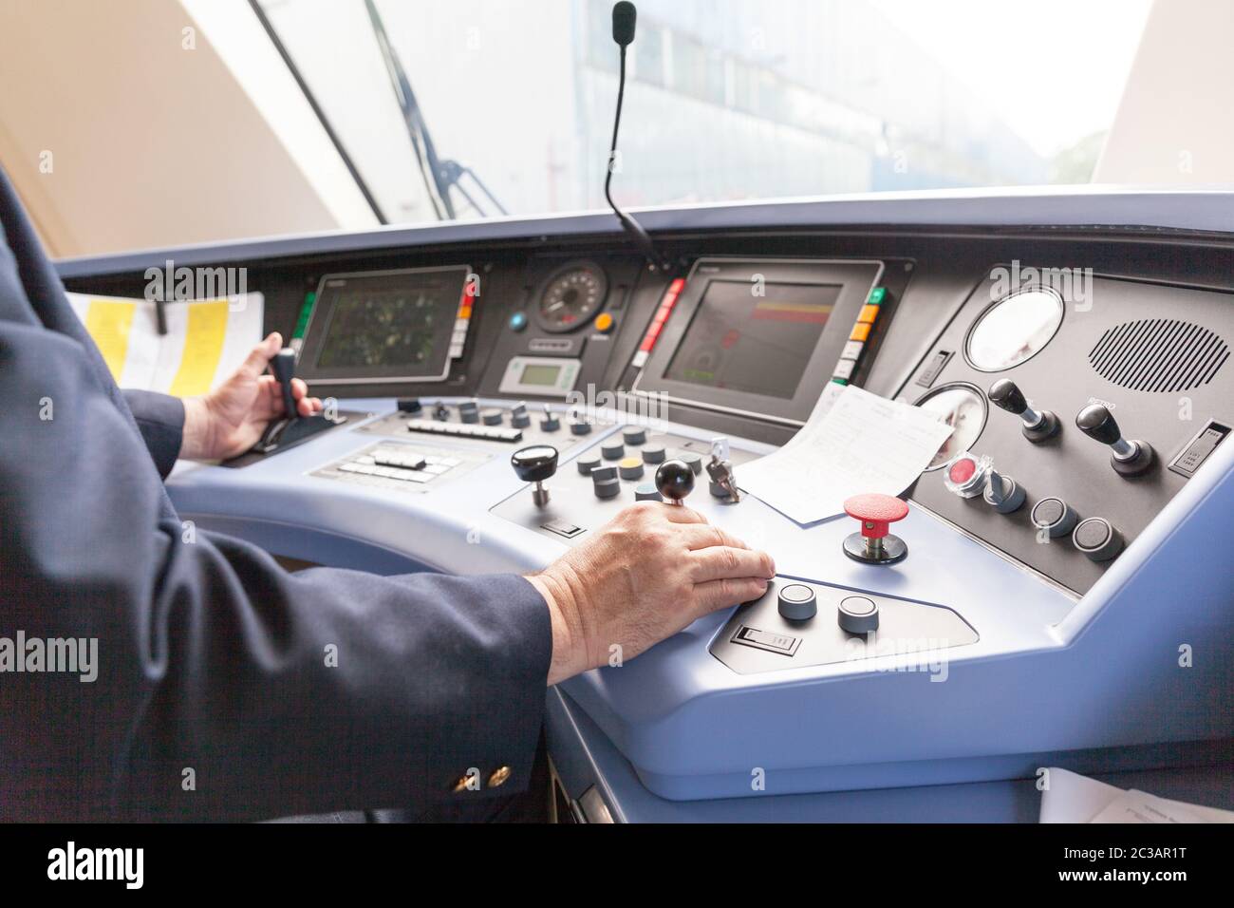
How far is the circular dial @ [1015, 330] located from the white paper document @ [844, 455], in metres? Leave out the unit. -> 0.16
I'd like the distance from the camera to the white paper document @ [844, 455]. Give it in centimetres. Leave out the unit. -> 69
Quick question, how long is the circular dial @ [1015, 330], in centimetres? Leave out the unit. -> 8
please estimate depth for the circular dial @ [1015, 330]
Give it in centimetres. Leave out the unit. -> 65
